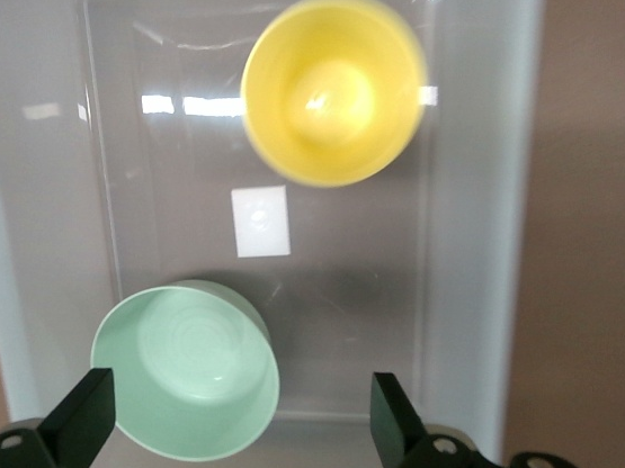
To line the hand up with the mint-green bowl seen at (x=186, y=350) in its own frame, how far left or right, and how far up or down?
5.1 cm to the left and 3.7 cm down.
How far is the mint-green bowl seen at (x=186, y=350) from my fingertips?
16.1 cm.
